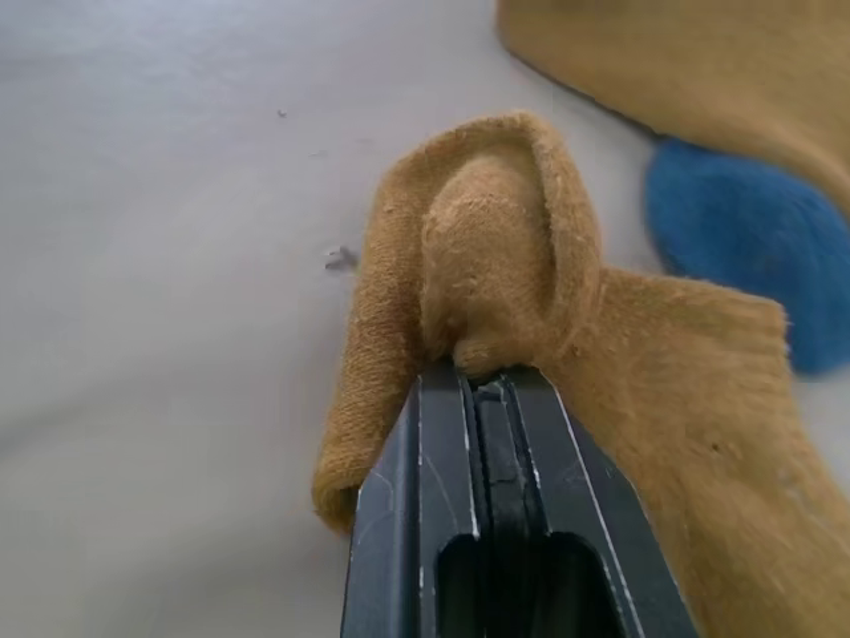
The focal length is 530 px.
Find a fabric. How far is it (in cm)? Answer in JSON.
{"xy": [482, 271], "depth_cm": 9.0}
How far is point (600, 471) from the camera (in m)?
0.064
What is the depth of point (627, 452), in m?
0.093
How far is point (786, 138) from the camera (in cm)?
14.1
